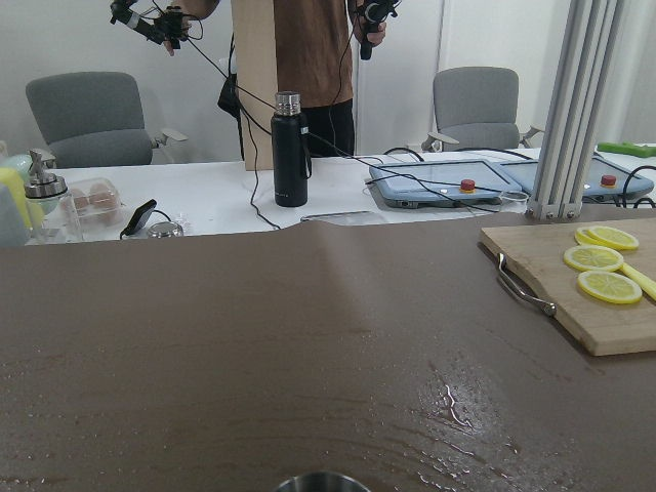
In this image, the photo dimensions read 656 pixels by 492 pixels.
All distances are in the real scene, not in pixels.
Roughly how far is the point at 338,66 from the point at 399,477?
4.541ft

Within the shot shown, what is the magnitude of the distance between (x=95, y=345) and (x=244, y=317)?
0.14 meters

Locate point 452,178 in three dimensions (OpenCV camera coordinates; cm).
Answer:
(27.7, -15.6, 106.7)

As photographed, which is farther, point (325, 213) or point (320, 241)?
point (325, 213)

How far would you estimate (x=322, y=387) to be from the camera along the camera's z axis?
38.7 centimetres

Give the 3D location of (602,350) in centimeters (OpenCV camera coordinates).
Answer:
(23.8, 8.8, 41.5)

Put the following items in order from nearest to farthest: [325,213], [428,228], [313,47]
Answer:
[428,228]
[325,213]
[313,47]

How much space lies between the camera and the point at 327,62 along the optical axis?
1469mm

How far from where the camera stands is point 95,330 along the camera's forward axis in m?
0.46

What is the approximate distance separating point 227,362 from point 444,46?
244.3cm

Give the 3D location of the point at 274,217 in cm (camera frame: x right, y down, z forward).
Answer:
(-10.9, -6.2, 95.8)

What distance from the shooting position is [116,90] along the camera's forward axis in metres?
2.05

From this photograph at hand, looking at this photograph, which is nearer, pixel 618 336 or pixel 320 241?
pixel 618 336

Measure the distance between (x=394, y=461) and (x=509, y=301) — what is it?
24.3 centimetres

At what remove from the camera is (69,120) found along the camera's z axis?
6.486 feet

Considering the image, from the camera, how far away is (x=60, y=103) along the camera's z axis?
193.4 centimetres

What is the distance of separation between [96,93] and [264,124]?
1220 millimetres

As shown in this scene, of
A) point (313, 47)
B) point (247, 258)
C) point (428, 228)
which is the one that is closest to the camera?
point (247, 258)

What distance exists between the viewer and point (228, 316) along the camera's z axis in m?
0.47

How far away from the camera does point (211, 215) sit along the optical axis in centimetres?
97.0

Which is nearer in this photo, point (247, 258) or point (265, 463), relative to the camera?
point (265, 463)

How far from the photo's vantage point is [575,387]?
387mm

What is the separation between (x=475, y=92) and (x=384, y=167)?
1.25 meters
